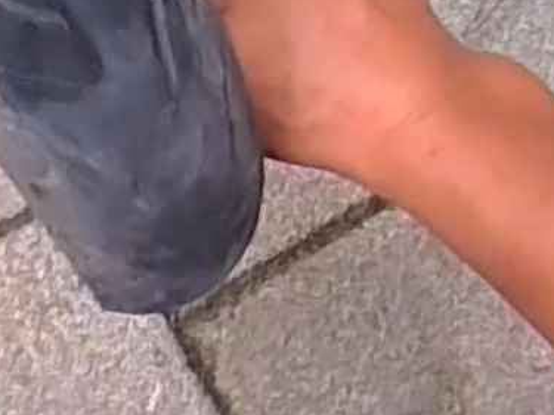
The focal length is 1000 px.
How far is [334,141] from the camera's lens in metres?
0.318

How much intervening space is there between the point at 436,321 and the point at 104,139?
0.469 metres

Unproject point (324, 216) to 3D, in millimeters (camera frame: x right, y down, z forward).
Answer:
(33, 6, 694)

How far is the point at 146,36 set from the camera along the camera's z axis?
8.42 inches

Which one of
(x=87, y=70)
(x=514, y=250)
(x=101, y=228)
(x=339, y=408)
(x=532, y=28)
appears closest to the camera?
(x=87, y=70)

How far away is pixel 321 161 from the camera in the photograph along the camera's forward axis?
1.055ft

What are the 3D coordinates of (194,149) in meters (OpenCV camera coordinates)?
(-0.020, -0.014, 0.240)

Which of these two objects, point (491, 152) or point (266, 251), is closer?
point (491, 152)

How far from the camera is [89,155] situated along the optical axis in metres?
0.227

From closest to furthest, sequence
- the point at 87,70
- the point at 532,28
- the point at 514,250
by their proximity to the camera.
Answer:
the point at 87,70 → the point at 514,250 → the point at 532,28

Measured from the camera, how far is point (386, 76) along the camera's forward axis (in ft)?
1.036

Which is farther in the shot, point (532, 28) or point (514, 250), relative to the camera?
point (532, 28)

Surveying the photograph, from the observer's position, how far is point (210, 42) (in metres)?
0.232

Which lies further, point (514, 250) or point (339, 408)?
point (339, 408)

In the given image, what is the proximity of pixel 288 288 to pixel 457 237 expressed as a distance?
37.5 cm

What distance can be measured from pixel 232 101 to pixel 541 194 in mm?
103

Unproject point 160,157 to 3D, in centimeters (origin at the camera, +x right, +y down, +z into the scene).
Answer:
(-2.7, -1.2, 23.5)

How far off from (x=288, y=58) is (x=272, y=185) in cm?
38.8

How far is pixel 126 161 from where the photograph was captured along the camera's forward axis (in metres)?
0.232

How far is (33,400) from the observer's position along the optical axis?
0.668 meters

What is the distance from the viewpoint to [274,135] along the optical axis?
1.054 ft

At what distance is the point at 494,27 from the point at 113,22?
55.4 centimetres

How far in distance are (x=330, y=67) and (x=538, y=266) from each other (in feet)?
0.290
